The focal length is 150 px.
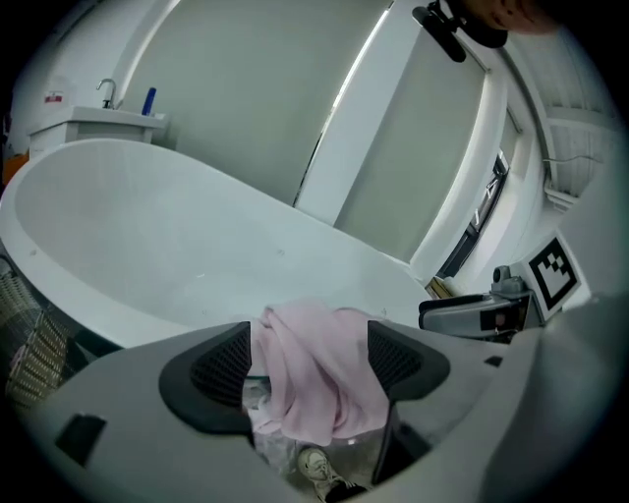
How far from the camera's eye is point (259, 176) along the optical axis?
0.724 m

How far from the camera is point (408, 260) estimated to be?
1.089 m

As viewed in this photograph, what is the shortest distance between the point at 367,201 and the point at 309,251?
1.568ft

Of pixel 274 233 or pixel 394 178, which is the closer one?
pixel 274 233

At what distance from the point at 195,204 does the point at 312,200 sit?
515 mm

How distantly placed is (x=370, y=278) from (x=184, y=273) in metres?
0.874

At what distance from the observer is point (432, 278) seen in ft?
2.237

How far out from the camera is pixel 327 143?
22.31 inches

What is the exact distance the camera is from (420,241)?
101.2 centimetres

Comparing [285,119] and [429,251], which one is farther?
[429,251]

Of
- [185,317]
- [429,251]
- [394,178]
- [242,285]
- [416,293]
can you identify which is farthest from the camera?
[429,251]

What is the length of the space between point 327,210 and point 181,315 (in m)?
0.788

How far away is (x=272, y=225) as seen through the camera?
64.0cm

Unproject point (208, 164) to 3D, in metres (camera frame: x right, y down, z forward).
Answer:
(-0.579, -0.483, 0.650)

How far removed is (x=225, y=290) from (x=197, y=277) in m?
0.139

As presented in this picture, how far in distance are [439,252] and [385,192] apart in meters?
0.581

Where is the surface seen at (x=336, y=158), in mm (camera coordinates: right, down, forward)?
(102, -419, 599)

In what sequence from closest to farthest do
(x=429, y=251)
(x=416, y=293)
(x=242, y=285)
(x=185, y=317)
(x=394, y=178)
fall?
(x=185, y=317) < (x=416, y=293) < (x=242, y=285) < (x=394, y=178) < (x=429, y=251)

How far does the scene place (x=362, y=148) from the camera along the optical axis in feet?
1.922

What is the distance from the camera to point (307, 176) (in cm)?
64.4

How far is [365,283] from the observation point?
751 millimetres

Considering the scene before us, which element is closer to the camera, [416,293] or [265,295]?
[416,293]

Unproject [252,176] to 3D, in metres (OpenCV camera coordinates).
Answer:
(-0.333, -0.408, 0.718)

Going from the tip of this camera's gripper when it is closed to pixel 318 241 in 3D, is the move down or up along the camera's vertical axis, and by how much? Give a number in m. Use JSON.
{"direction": "up", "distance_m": 0.105}

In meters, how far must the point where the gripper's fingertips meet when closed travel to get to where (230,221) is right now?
0.622

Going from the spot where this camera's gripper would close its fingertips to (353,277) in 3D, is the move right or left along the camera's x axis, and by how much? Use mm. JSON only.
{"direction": "right", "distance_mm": 208}

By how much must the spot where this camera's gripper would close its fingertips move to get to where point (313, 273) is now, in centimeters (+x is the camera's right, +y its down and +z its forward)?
(-1.2, 5.8, 63.9)
